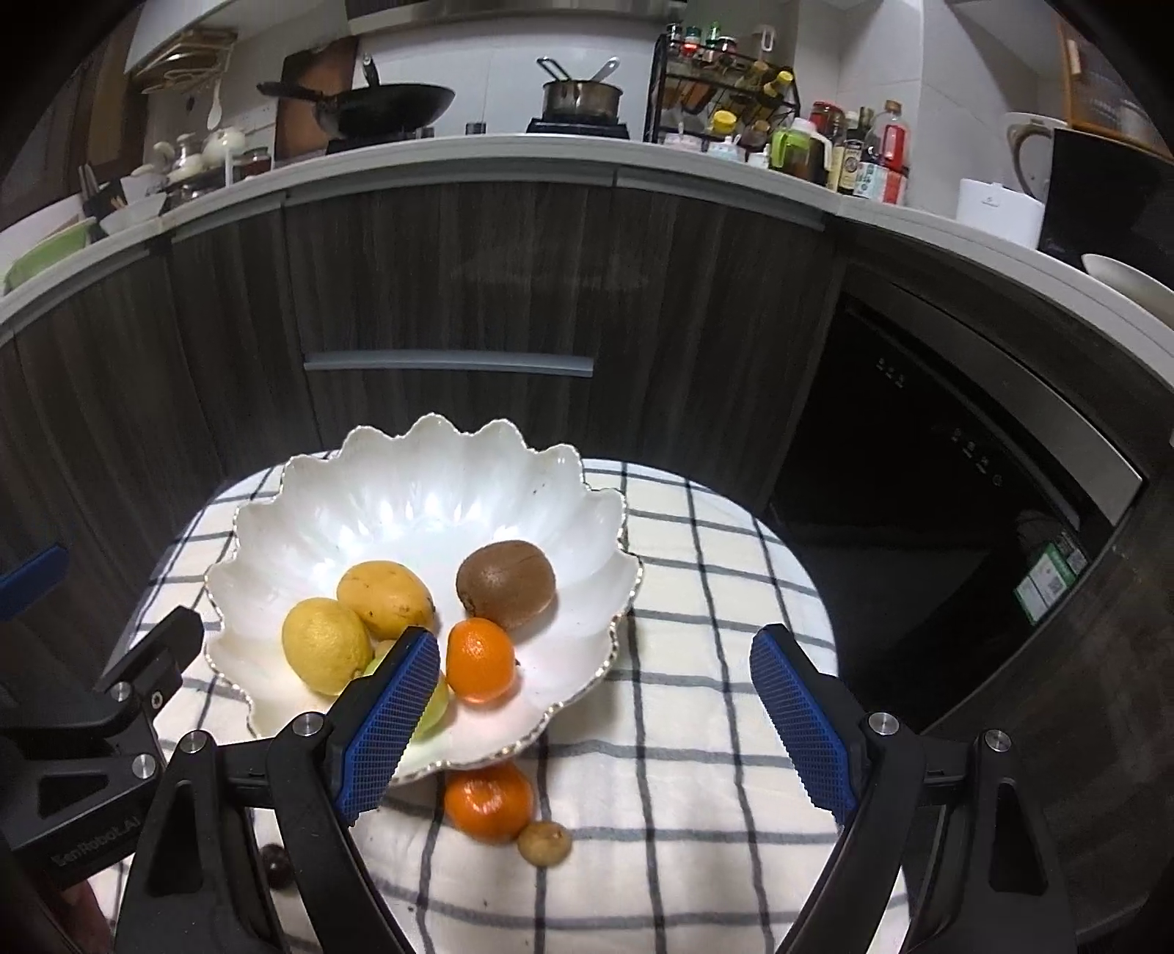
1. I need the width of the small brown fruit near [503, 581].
59 millimetres.
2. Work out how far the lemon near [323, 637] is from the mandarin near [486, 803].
124 millimetres.
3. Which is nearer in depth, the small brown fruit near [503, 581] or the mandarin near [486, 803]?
The mandarin.
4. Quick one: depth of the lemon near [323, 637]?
209 millimetres.
